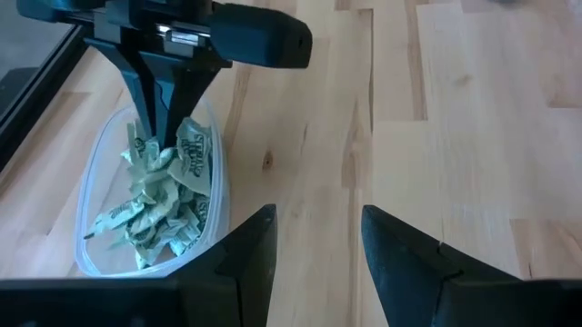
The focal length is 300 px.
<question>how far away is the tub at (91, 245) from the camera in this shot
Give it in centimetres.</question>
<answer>22.9 centimeters</answer>
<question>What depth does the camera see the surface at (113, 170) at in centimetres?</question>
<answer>26.8 centimeters</answer>
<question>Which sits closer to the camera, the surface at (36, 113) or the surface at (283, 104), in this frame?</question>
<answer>the surface at (283, 104)</answer>
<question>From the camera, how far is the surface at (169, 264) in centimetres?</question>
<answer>18.2 centimeters</answer>
